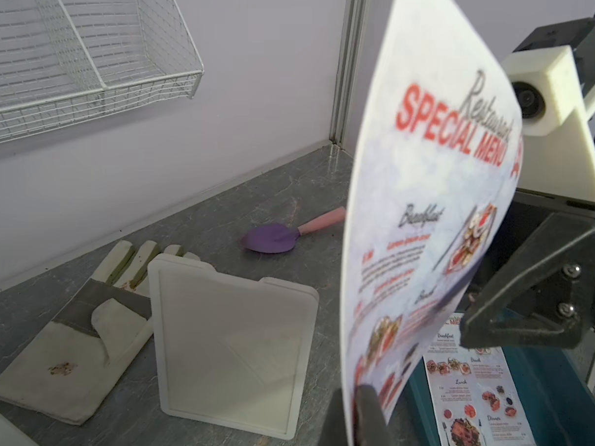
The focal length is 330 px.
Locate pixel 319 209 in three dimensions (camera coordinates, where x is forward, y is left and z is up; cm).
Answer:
(71.9, -5.4, 2.8)

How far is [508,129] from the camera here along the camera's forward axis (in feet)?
0.300

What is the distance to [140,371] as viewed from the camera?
48.3cm

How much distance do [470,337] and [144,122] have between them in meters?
0.602

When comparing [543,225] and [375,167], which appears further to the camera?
[543,225]

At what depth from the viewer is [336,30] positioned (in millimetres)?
765

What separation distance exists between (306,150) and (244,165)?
0.611ft

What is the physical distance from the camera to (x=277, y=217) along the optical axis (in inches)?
27.39

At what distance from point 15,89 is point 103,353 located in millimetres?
338

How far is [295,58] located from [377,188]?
0.743 meters

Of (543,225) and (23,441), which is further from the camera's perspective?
(23,441)

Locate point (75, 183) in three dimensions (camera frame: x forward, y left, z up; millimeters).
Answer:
(582, 343, 59)

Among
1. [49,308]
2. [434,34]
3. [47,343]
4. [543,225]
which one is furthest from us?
[49,308]

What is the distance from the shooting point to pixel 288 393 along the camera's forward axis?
0.384 meters

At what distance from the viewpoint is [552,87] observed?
4.69 inches

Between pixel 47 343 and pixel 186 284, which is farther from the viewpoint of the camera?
pixel 47 343

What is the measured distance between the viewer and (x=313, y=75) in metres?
0.790

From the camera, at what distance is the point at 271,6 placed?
2.083ft

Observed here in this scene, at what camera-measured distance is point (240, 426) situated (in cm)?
43.0

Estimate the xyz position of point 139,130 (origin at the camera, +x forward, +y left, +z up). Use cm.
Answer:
(60.2, 25.9, 14.7)

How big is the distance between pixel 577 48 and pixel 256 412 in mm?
437

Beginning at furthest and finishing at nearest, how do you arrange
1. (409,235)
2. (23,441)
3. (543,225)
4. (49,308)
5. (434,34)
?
(49,308) > (23,441) > (543,225) > (409,235) > (434,34)

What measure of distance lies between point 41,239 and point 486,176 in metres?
0.674
